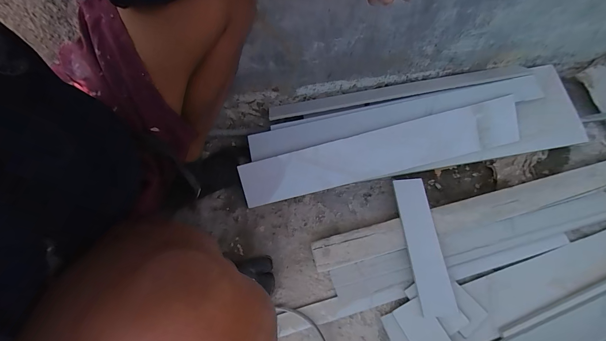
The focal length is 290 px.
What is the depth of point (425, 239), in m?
0.532
